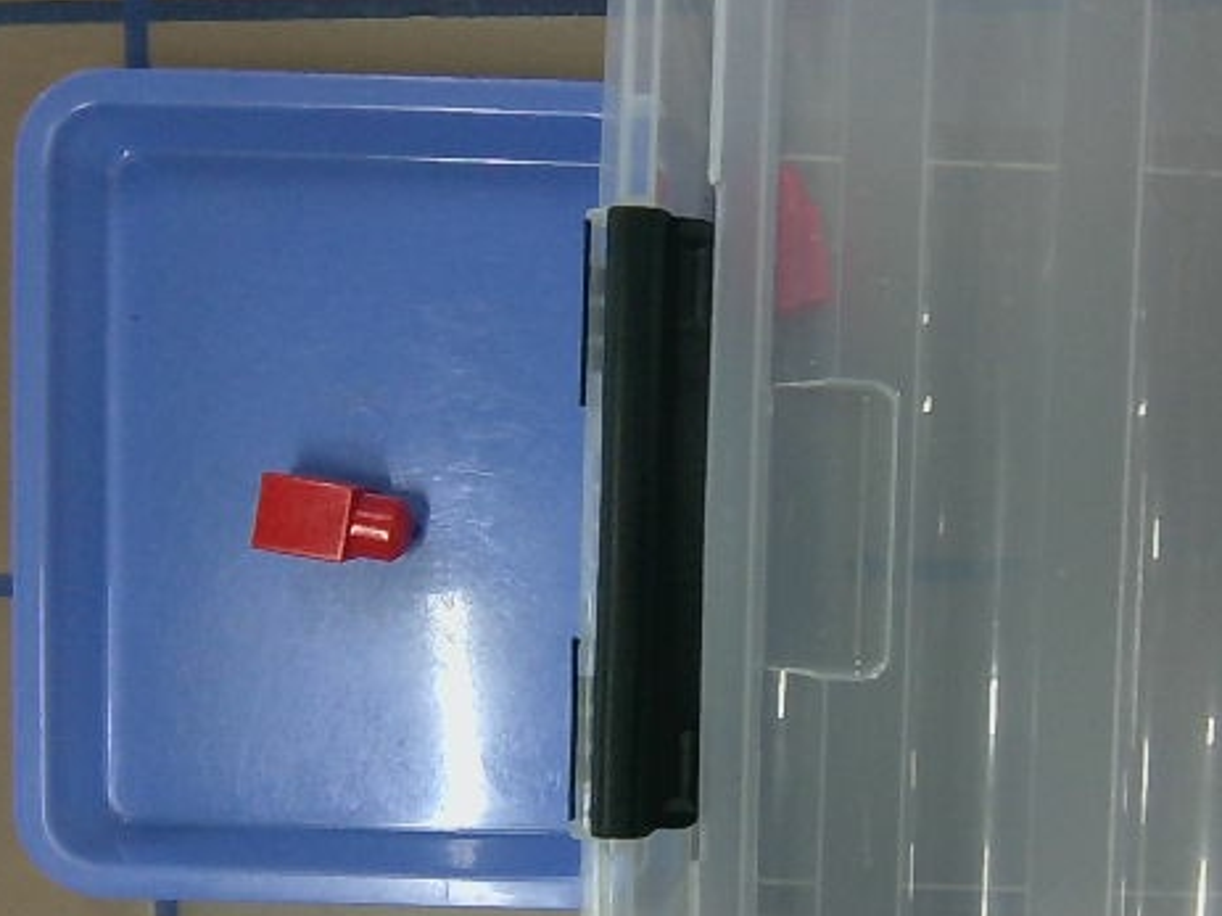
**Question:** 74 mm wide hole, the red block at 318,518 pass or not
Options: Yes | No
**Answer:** Yes

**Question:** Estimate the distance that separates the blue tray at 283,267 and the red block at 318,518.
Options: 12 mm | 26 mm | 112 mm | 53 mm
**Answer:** 112 mm

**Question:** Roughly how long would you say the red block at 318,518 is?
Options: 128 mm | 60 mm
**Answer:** 60 mm

